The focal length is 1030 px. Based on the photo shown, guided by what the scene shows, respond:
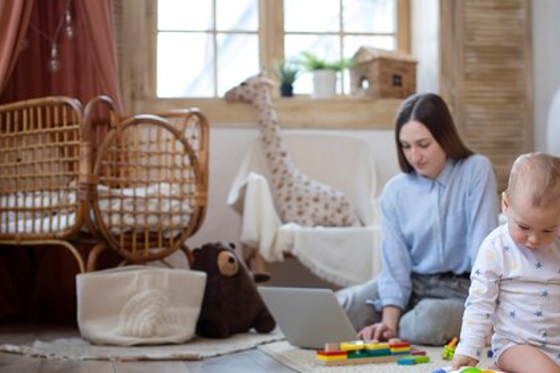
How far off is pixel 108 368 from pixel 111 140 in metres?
1.09

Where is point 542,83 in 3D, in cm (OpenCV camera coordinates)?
(128, -50, 499)

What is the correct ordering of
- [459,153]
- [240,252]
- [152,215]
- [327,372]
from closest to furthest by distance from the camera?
[327,372] → [459,153] → [152,215] → [240,252]

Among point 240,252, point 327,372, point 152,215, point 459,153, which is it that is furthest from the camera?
point 240,252

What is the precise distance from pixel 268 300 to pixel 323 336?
0.18m

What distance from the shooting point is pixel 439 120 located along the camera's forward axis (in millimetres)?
2879

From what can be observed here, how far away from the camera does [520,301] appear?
6.50 feet

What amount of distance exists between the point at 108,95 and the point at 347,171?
1.29 meters

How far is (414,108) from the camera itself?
2875 mm

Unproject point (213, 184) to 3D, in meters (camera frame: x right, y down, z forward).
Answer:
(-0.30, -0.01, 4.72)

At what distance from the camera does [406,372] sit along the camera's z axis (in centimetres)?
231

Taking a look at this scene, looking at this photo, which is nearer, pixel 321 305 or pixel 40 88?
pixel 321 305

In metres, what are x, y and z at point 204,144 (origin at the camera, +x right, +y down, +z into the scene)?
(-0.27, -0.15, 3.65)

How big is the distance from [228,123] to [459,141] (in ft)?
6.47

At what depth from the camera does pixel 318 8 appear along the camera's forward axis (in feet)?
16.8

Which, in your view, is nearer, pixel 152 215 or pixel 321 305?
pixel 321 305

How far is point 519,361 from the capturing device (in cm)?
194

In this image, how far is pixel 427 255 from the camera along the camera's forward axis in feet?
9.88

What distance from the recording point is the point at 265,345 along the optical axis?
2980mm

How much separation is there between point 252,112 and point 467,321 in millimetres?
2901

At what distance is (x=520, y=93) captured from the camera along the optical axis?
4940mm

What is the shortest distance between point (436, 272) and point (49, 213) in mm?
1326
